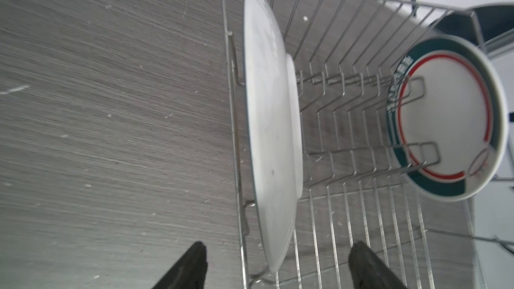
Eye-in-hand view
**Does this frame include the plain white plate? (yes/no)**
yes

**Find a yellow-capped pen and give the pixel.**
I can't answer that: there isn't a yellow-capped pen in the photo.

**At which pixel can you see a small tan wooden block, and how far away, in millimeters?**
I can't find the small tan wooden block in this picture.

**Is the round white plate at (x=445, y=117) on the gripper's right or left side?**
Looks like right.

